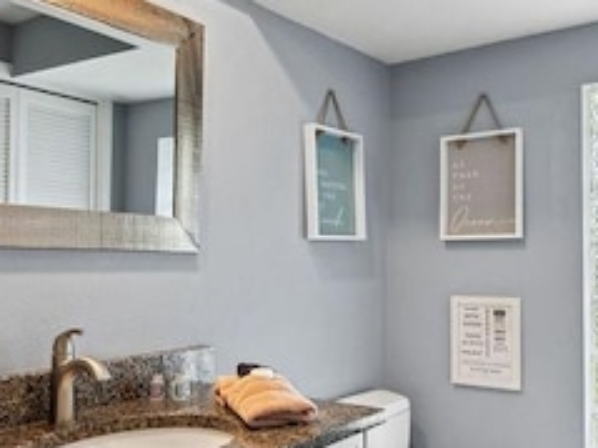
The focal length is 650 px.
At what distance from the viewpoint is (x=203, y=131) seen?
191 centimetres

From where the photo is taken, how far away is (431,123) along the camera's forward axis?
103 inches

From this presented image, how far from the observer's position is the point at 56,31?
61.7 inches

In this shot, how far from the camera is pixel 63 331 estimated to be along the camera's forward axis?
1.53 metres

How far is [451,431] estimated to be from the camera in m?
2.45

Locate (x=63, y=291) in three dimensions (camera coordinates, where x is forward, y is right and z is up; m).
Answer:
(1.56, -0.55, -0.17)

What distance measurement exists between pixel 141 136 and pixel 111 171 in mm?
137

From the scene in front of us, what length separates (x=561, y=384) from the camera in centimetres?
221

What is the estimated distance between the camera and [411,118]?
268cm

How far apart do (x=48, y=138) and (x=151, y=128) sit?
0.29 meters

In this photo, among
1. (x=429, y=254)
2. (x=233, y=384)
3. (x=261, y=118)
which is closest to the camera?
(x=233, y=384)

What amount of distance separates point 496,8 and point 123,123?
4.15 ft

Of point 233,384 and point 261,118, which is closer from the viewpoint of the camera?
point 233,384

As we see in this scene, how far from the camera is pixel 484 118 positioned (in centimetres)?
247

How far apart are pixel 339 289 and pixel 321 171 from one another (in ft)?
1.46

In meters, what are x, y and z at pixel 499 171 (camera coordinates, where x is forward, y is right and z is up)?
(2.41, 0.76, 0.19)

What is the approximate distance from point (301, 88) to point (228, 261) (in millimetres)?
695

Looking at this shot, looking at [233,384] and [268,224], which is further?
[268,224]

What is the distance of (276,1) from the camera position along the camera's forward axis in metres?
2.10

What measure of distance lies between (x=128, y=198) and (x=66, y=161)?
187mm

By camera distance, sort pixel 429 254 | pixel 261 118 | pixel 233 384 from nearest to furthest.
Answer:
1. pixel 233 384
2. pixel 261 118
3. pixel 429 254

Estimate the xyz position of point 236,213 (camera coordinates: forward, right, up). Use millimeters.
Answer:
(2009, -188, 22)

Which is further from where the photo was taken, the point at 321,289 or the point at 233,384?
the point at 321,289
